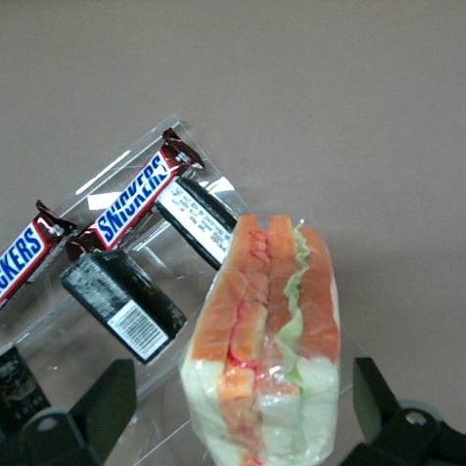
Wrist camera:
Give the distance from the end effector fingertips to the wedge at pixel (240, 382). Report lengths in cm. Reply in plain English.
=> Looks like 3.9 centimeters.
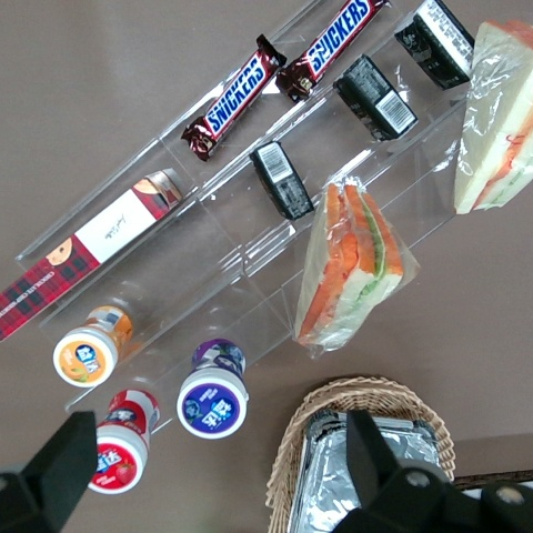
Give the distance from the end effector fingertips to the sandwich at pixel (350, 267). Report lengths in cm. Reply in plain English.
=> Looks like 16.6 centimeters.
